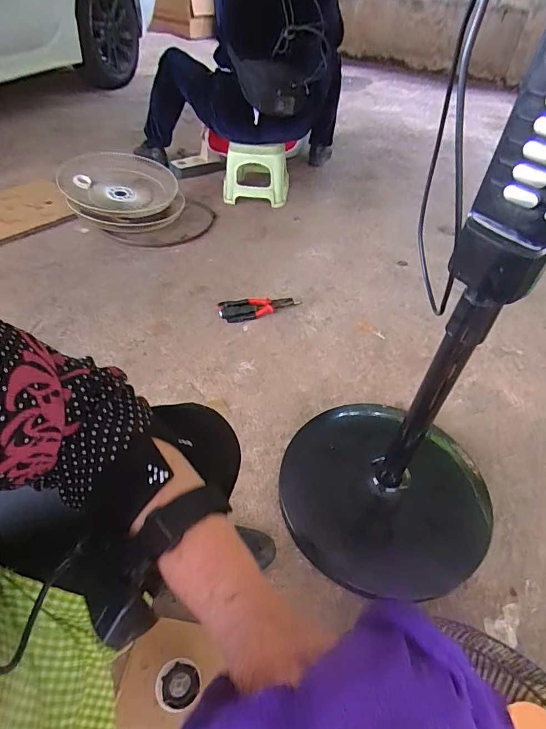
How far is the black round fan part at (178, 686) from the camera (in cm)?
60.0
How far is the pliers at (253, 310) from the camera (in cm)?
123.6
